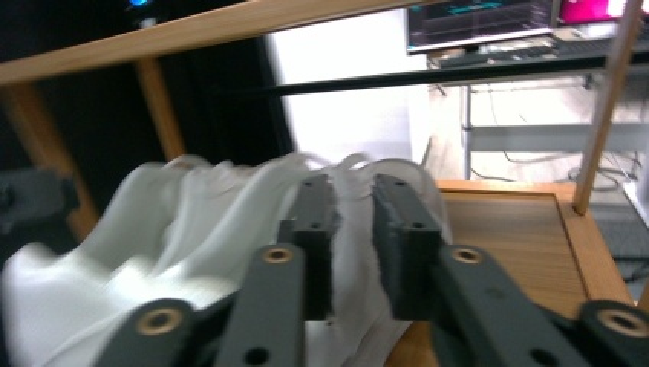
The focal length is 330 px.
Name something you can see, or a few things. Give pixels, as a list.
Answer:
- blurred white shoe (155, 230)

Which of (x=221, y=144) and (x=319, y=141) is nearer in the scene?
(x=221, y=144)

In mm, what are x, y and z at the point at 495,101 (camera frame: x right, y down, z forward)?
(970, -467, 1864)

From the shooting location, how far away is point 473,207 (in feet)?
1.013

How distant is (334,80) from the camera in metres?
1.226

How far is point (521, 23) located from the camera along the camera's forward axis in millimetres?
1488

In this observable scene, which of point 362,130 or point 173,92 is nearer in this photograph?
point 173,92

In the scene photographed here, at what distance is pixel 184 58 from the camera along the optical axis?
1469mm

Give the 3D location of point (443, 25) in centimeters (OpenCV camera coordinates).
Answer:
(57.8, -76.7, 159.1)

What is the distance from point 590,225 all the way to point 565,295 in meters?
0.084

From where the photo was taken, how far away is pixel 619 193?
5.480ft

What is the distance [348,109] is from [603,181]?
1431 mm

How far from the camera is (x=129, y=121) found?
4.289ft

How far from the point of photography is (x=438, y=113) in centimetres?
313.3

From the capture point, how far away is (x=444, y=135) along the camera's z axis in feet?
8.715

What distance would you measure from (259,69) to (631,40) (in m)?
1.462

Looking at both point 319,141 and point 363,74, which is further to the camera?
point 319,141

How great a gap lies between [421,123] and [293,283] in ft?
7.302
